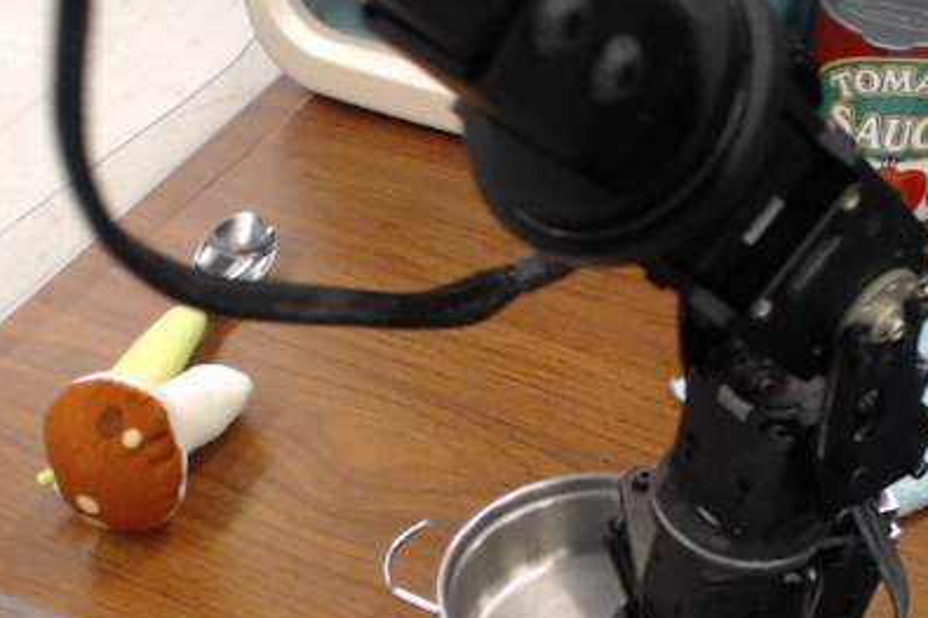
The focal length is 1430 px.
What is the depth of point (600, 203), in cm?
19.4
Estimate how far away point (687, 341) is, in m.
0.30
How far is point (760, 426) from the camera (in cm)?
27.9
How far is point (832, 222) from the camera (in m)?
0.23
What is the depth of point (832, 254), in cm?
23.6
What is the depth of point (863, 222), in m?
0.23
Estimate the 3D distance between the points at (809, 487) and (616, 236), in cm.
10.5
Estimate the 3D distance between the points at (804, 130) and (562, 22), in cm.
6.5
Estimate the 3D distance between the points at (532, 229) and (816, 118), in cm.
5.2
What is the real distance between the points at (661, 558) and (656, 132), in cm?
16.2
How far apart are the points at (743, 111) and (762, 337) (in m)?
0.06
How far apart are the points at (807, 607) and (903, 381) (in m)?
0.07
